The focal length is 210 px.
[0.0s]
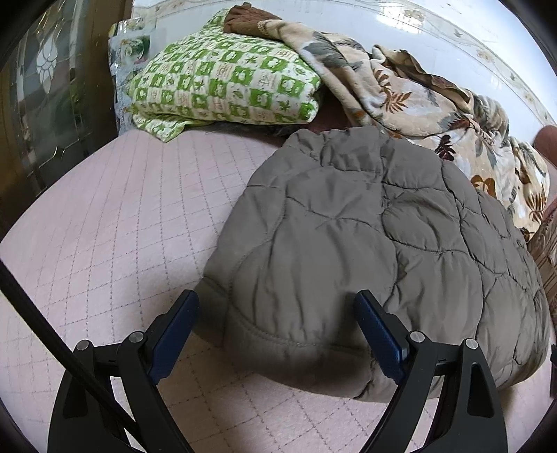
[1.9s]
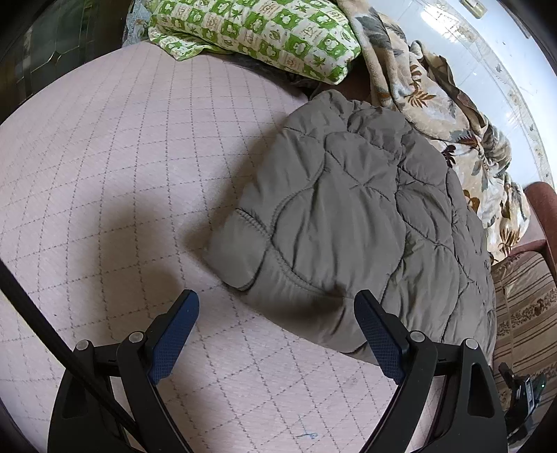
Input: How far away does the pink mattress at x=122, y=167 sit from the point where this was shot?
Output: 168 millimetres.
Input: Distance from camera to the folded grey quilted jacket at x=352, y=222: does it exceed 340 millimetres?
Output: No.
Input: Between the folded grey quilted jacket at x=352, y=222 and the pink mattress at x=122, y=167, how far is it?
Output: 218 millimetres.
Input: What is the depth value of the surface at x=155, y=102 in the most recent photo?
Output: 229 millimetres.
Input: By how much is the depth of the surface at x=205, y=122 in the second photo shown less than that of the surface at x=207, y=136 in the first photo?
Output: 187 millimetres.
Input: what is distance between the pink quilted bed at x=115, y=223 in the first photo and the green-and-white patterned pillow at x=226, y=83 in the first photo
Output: 313 millimetres.
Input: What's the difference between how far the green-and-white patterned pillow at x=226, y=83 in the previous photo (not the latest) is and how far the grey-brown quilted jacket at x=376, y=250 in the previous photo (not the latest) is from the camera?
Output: 186 millimetres.
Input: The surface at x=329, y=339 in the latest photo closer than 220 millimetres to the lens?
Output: Yes.
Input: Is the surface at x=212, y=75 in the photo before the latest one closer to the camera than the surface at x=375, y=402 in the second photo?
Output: No.
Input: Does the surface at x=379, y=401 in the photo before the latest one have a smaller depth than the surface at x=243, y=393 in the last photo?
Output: Yes.
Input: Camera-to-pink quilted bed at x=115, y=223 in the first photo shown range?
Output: 236 millimetres.
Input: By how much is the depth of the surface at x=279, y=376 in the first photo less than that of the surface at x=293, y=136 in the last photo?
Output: 54 millimetres.
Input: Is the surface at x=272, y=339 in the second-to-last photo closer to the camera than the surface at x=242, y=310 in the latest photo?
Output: Yes.
